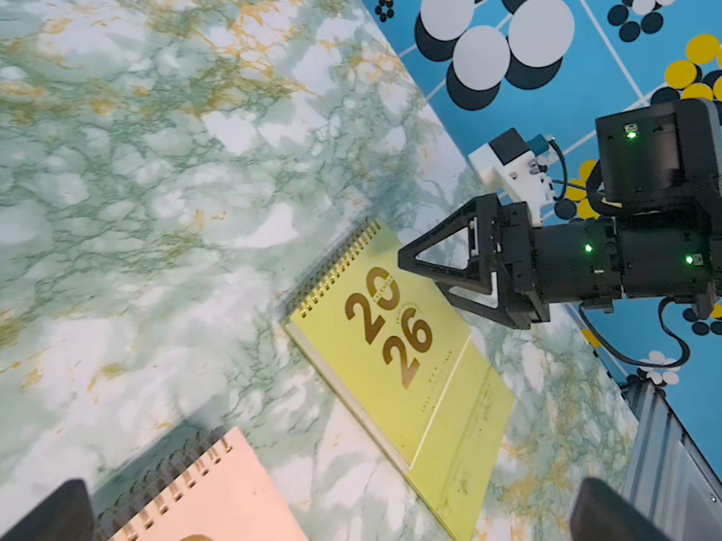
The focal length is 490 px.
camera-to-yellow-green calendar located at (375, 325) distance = 0.399 meters
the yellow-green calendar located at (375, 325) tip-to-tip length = 0.216 meters
